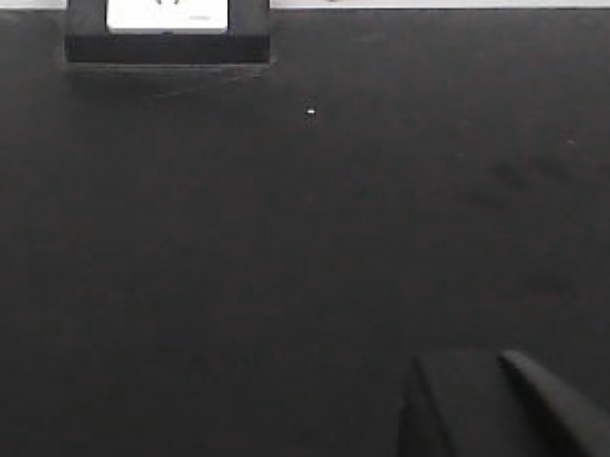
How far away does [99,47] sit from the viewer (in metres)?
0.691

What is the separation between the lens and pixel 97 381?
46.9 centimetres

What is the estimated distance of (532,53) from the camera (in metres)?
0.742

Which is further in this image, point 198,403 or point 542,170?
point 542,170

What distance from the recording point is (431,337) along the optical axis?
1.669 ft

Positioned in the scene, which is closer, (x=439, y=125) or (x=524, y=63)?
(x=439, y=125)

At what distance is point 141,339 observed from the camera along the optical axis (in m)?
0.493

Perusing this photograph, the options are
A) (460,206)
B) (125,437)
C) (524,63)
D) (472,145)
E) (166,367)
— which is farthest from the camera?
(524,63)

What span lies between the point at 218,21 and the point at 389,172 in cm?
17.6

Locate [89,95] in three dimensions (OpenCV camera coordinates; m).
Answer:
(-0.145, -0.090, 0.665)

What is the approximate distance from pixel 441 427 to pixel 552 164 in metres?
0.549

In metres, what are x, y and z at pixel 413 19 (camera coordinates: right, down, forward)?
(0.084, -0.162, 0.777)

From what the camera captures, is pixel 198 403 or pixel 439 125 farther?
pixel 439 125

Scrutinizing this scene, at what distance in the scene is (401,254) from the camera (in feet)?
1.828

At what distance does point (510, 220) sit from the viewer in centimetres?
58.7

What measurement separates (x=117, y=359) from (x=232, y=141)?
197mm

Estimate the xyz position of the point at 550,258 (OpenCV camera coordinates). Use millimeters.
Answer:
(131, 15, 562)

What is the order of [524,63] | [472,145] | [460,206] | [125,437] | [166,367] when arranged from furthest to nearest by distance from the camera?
[524,63] → [472,145] → [460,206] → [166,367] → [125,437]

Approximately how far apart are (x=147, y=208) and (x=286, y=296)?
0.349 ft

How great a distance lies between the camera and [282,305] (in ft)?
1.705

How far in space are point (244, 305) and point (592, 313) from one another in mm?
175

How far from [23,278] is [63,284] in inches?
0.87

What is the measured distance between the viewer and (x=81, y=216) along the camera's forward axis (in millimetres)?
566
